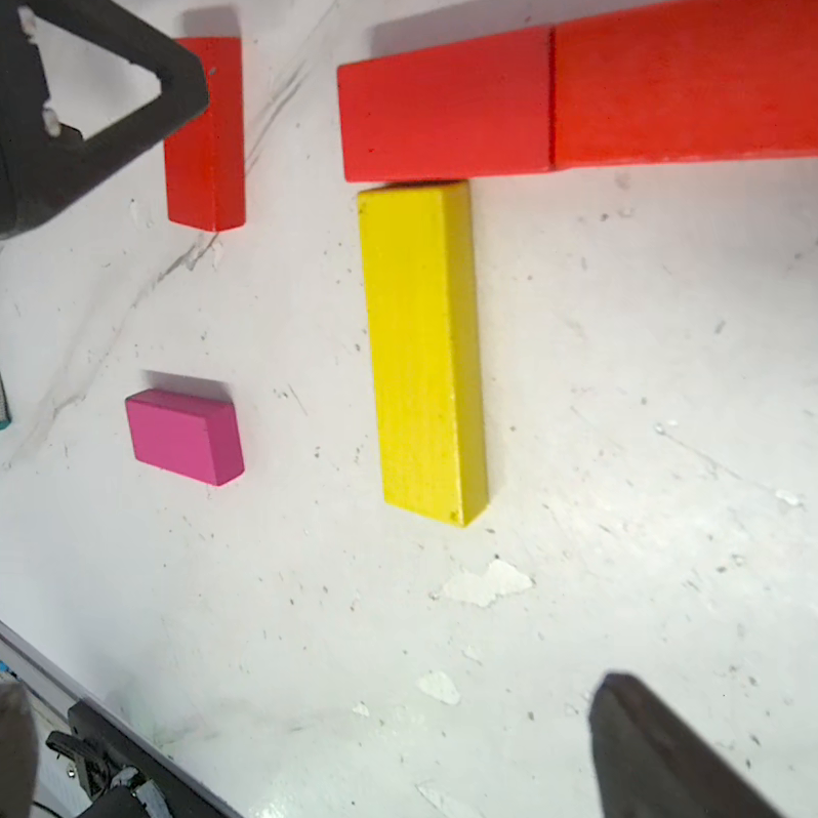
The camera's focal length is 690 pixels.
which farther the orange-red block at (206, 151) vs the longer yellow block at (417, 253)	orange-red block
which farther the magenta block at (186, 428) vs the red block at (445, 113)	magenta block
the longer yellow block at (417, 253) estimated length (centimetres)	8.9
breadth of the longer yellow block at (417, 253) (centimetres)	3.0
